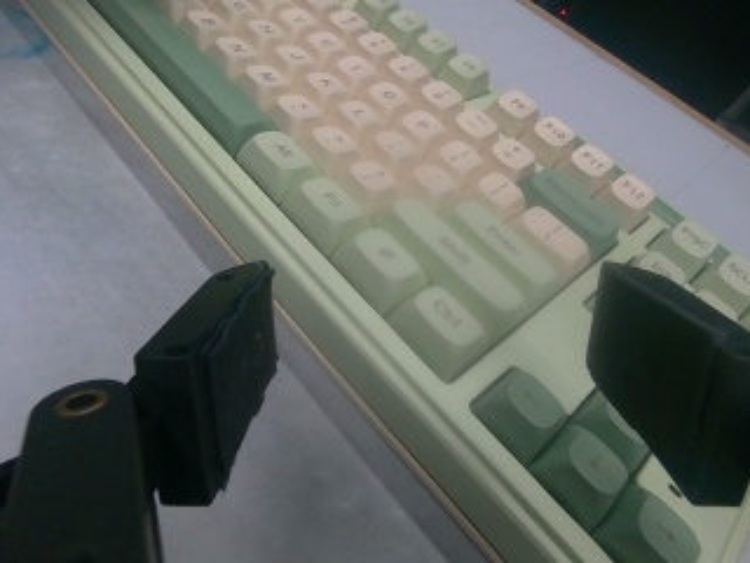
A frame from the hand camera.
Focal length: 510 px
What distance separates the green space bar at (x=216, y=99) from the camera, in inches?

~6.2 inches

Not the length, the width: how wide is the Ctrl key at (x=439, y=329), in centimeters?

~2.2 centimeters

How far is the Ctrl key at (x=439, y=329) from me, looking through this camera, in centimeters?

~12.5 centimeters

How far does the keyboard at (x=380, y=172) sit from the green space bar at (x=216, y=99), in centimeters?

~5.7 centimeters

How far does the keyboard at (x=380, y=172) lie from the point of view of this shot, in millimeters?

~157 millimeters

